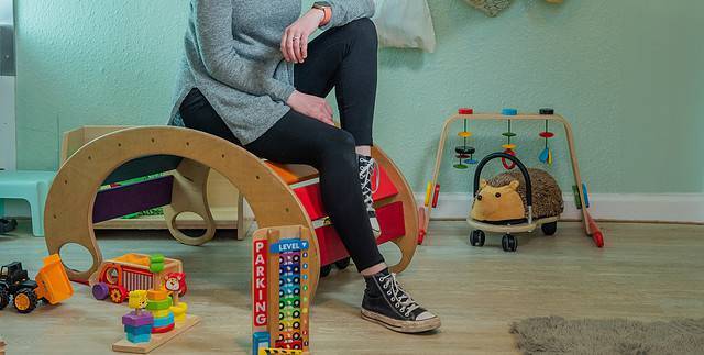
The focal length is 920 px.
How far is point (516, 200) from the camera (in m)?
2.790
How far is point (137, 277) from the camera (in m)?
2.162
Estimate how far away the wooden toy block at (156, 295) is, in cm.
187.6
